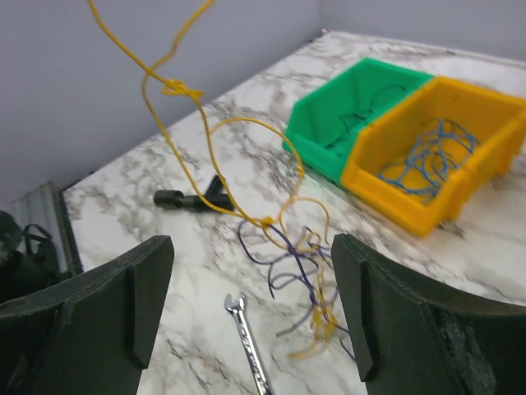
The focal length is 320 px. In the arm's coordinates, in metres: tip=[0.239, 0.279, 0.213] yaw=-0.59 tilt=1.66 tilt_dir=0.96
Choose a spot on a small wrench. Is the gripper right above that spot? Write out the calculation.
Small wrench: pixel (234, 308)
Going straight down, the gripper lands at: (316, 376)
Gap right in the picture ≈ -0.080 m
Gap up in the picture ≈ 0.074 m
Picture right, in the arm's axes = (cos(yaw), sin(yaw)) = (cos(-0.59), sin(-0.59)) = (0.831, -0.556)
Picture up, in the arm's axes = (-sin(yaw), cos(yaw)) = (0.556, 0.831)
Move = gap right × picture right + gap up × picture up = -0.080 × (0.831, -0.556) + 0.074 × (0.556, 0.831) = (-0.025, 0.106) m
Goal = tip + move = (0.239, 0.279) + (-0.025, 0.106) = (0.214, 0.385) m
Distance to move = √((-0.025)² + 0.106²) = 0.109 m
Lined up (within 0.02 m)? 0.109 ≥ 0.02, so no
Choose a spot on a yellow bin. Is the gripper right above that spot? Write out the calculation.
Yellow bin: pixel (491, 115)
Going straight down, the gripper lands at: (316, 376)
Gap right in the picture ≈ 0.238 m
Gap up in the picture ≈ 0.230 m
Picture right, in the arm's axes = (cos(yaw), sin(yaw)) = (cos(-0.59), sin(-0.59)) = (0.831, -0.556)
Picture up, in the arm's axes = (-sin(yaw), cos(yaw)) = (0.556, 0.831)
Move = gap right × picture right + gap up × picture up = 0.238 × (0.831, -0.556) + 0.230 × (0.556, 0.831) = (0.326, 0.059) m
Goal = tip + move = (0.239, 0.279) + (0.326, 0.059) = (0.565, 0.338) m
Distance to move = √(0.326² + 0.059²) = 0.331 m
Lined up (within 0.02 m)? 0.331 ≥ 0.02, so no
